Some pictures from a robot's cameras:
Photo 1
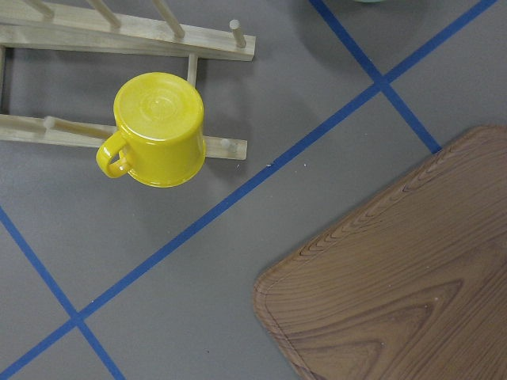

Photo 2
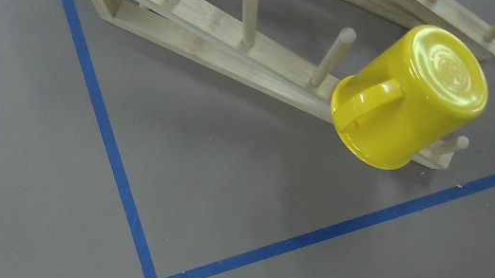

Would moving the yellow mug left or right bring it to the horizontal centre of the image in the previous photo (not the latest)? right
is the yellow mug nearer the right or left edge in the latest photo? right
